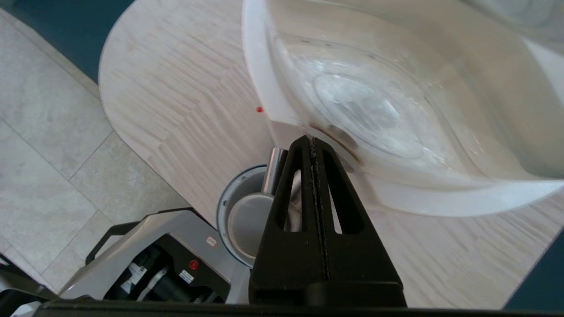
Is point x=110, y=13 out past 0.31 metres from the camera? Yes
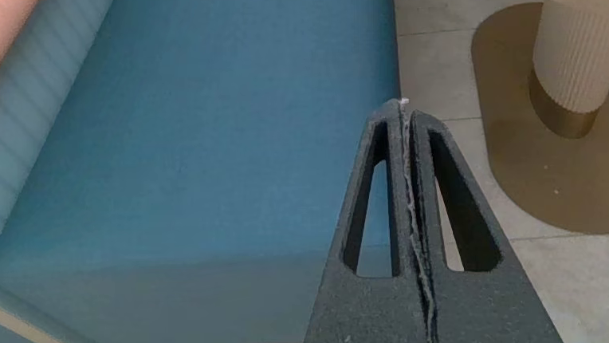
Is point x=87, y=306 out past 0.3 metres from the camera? Yes
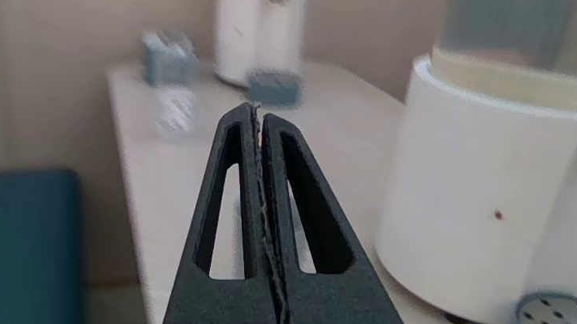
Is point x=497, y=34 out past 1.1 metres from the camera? No
